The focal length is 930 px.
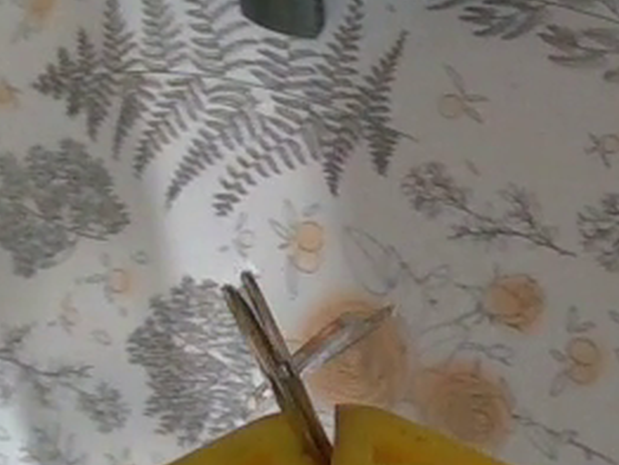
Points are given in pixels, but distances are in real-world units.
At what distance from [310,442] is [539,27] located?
23.6 cm

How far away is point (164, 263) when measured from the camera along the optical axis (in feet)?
1.146

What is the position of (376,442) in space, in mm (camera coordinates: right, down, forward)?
(6, 19, 86)

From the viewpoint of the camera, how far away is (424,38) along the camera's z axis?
0.307m

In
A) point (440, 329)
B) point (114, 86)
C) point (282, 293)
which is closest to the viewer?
point (440, 329)

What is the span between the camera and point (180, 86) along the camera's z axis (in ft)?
1.136

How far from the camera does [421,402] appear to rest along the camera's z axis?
0.310 meters

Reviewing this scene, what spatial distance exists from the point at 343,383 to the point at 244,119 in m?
0.099

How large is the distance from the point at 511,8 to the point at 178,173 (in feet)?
0.447

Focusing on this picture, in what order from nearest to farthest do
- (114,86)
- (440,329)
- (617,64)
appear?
(617,64)
(440,329)
(114,86)

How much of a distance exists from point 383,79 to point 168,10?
9.3 cm

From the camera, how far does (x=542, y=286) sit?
0.293 m

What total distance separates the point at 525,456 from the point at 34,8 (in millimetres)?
255

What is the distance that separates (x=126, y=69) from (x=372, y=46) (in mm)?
102

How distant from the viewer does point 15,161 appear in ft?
1.241

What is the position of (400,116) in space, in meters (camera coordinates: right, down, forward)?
(0.031, -0.040, 0.311)

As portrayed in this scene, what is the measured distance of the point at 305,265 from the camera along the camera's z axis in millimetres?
326

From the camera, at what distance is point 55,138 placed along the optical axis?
0.370 metres

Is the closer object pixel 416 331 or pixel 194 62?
pixel 416 331

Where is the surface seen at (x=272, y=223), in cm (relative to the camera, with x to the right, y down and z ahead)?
(-1.3, -0.4, 33.1)

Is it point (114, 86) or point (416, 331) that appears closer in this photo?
point (416, 331)

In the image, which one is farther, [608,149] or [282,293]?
[282,293]

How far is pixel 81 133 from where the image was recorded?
1.197ft
